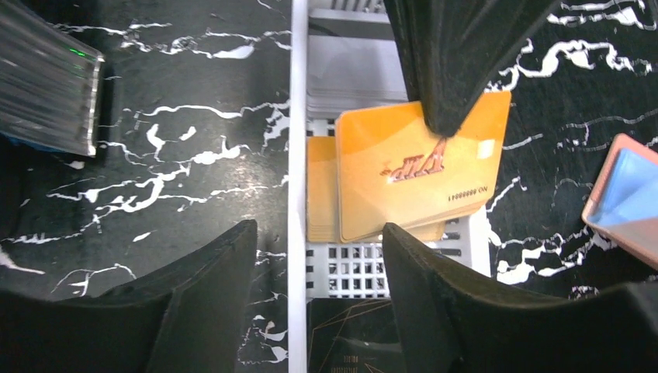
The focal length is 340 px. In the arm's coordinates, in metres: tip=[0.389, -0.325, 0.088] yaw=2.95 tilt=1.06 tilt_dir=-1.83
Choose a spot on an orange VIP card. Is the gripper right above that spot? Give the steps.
Orange VIP card: at (417, 176)
Where the gripper would land: (308, 234)
Offset right in the image ≈ 0.042 m
Offset up in the image ≈ 0.021 m
Image right, in the arm's axes = (cos(yaw), sin(yaw)) = (cos(2.95), sin(2.95)) = (-0.982, 0.190)
Image up, in the arm's axes = (-sin(yaw), cos(yaw)) = (-0.190, -0.982)
Move = offset right × image right + offset up × image up = 0.042 × (-0.982, 0.190) + 0.021 × (-0.190, -0.982) = (-0.045, -0.013) m
Goal = tip + move = (0.389, -0.325) + (-0.045, -0.013) = (0.344, -0.338) m
Distance to move = √((-0.045)² + (-0.013)²) = 0.047 m
Lined up (within 0.02 m)? 0.047 ≥ 0.02, so no
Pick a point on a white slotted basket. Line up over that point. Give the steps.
White slotted basket: at (334, 270)
Where the gripper would land: (308, 234)
Offset right in the image ≈ 0.019 m
Offset up in the image ≈ -0.022 m
Image right, in the arm's axes = (cos(yaw), sin(yaw)) = (cos(2.95), sin(2.95)) = (-0.982, 0.190)
Image up, in the arm's axes = (-sin(yaw), cos(yaw)) = (-0.190, -0.982)
Move = offset right × image right + offset up × image up = 0.019 × (-0.982, 0.190) + (-0.022) × (-0.190, -0.982) = (-0.014, 0.025) m
Goal = tip + move = (0.389, -0.325) + (-0.014, 0.025) = (0.375, -0.300) m
Distance to move = √((-0.014)² + 0.025²) = 0.029 m
Lined up before the move (within 0.02 m)? 0.029 ≥ 0.02, so no
